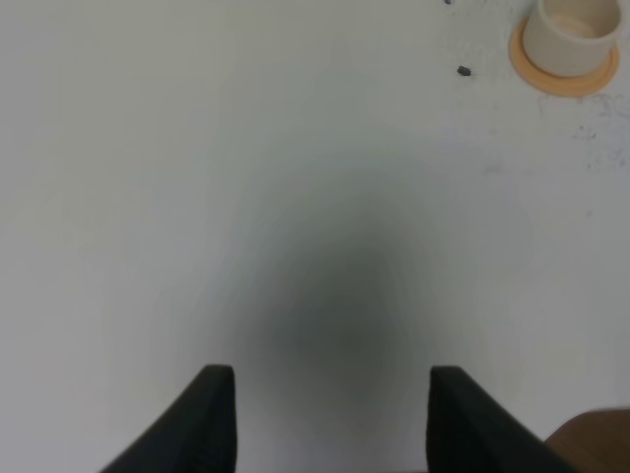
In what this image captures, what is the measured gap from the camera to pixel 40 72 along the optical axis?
0.370 metres

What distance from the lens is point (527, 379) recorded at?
0.289 m

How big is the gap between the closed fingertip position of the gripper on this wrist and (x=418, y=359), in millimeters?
178

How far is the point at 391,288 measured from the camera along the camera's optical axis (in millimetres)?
310

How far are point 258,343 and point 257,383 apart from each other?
0.020 m

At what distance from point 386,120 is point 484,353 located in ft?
0.476

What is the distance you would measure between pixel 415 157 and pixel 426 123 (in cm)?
2.4

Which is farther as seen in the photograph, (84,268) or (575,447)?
(84,268)

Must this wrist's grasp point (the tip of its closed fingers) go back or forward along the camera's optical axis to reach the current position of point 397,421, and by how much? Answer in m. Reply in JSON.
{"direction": "forward", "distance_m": 0.158}

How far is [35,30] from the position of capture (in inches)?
15.12

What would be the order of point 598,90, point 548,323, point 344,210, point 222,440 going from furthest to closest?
point 598,90, point 344,210, point 548,323, point 222,440

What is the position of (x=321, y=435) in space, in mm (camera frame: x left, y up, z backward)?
(0, -91, -280)

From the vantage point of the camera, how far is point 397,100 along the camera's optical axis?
0.359 meters

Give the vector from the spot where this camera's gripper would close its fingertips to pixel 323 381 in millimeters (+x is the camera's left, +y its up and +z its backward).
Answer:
(2, -39, -166)

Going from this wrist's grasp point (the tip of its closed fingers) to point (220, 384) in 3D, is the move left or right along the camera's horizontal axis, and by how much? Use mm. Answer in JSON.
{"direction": "left", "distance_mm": 21}

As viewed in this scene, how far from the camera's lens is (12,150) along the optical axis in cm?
34.8

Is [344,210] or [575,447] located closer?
[575,447]

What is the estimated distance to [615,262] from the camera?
0.314 meters

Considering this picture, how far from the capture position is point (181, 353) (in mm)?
297

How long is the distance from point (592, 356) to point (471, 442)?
22.7cm

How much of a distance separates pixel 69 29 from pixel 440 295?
0.935ft

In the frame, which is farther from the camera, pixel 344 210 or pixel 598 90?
pixel 598 90

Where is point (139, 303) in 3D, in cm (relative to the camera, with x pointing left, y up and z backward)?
(9.3, -3.3, -30.8)

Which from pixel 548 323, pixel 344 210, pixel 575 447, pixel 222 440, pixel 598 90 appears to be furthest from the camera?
pixel 598 90

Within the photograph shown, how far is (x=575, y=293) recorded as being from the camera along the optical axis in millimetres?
307

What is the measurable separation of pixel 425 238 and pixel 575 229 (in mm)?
80

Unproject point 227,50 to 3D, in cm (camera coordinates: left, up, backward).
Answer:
(5.8, 11.8, -37.4)
